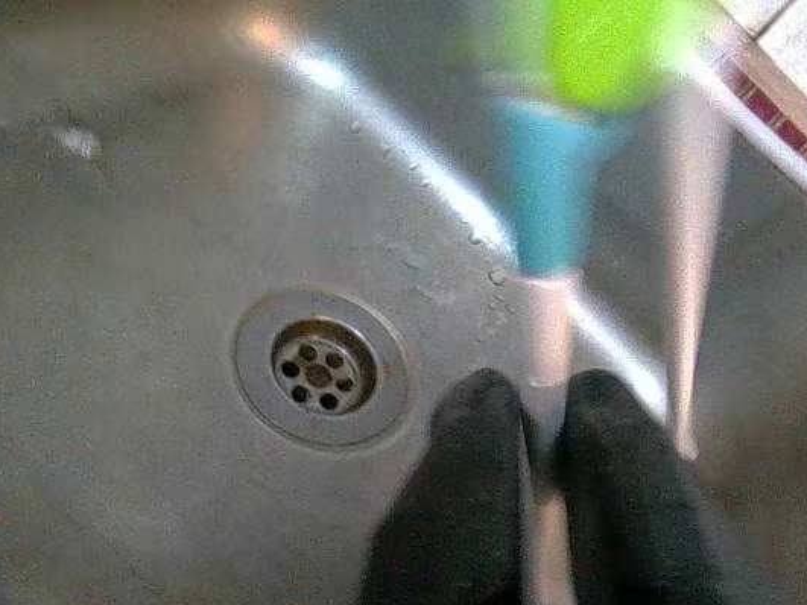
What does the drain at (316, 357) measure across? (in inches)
3
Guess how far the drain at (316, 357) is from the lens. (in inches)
11
